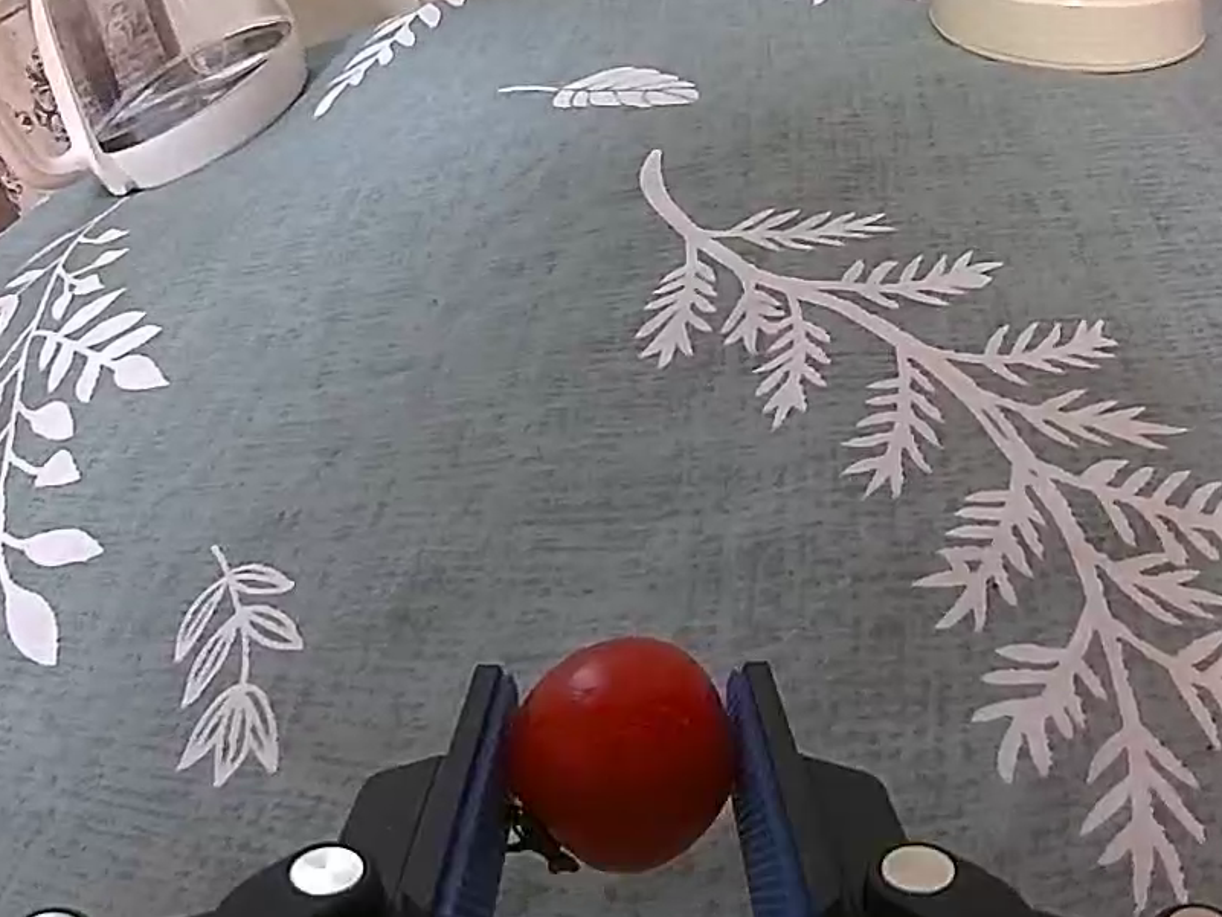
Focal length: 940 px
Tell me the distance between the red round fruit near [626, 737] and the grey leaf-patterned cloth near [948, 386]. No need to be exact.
About 5 inches.
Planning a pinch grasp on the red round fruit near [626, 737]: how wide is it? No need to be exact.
About 1 inch.
